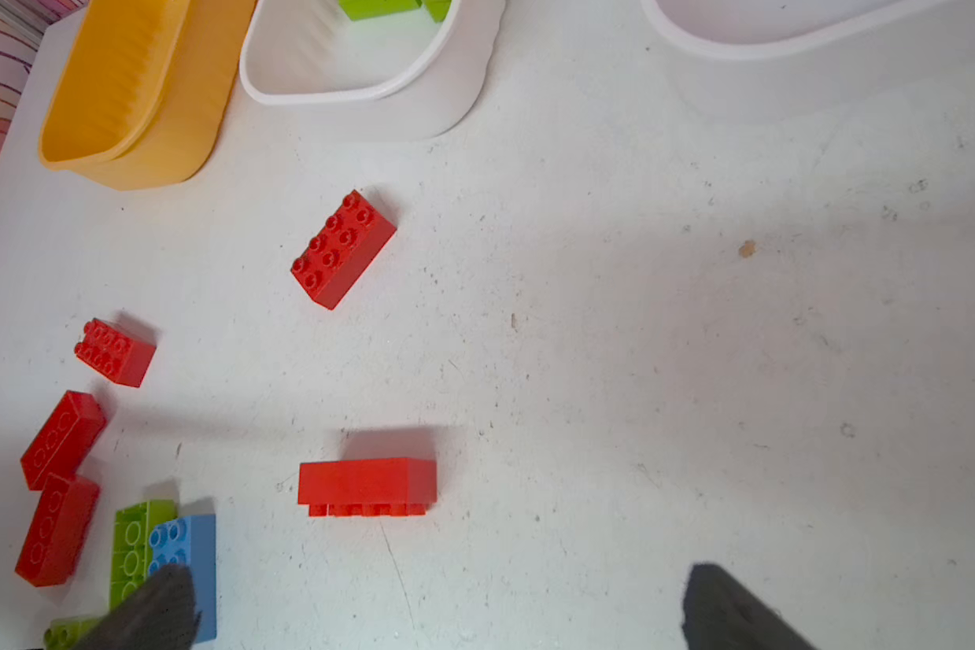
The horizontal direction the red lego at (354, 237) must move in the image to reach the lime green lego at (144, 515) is left.
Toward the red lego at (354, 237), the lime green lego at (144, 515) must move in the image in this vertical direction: up.
